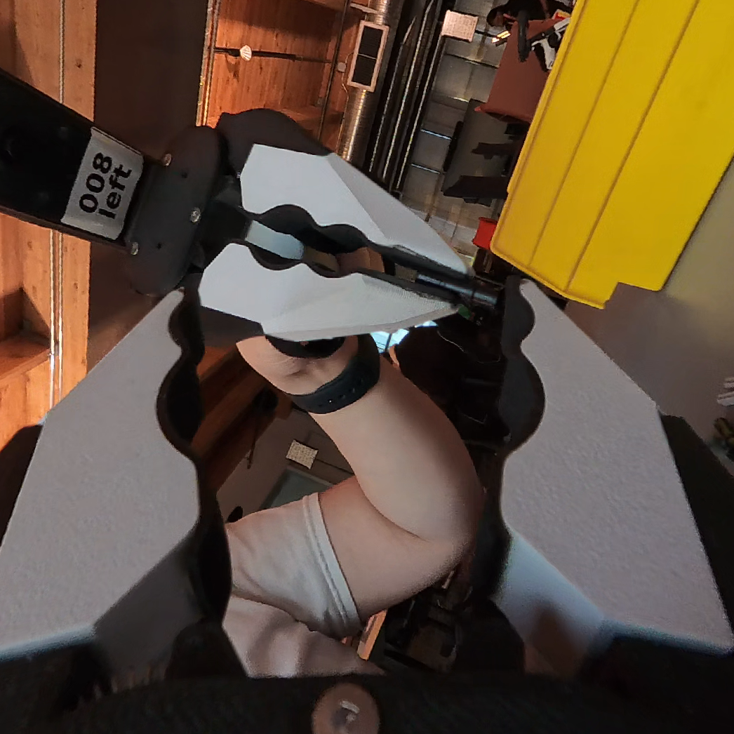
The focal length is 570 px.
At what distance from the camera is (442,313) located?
151 mm

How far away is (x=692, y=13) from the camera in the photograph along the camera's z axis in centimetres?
26.3

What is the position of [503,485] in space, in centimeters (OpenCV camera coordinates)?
(1.9, 1.6, 7.9)

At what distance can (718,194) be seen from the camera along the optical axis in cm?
29.6

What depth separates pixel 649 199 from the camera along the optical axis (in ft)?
1.001

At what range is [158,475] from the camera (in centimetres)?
8.0

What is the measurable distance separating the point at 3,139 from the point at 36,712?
18.6 centimetres

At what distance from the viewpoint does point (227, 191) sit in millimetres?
208

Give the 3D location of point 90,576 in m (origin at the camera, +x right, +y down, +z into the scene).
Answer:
(-0.033, 0.024, 0.068)

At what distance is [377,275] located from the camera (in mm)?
155

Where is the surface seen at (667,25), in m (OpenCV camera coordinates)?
(0.146, -0.168, 0.266)

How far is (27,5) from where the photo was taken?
2.731 m

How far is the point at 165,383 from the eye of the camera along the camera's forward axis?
9.7 centimetres
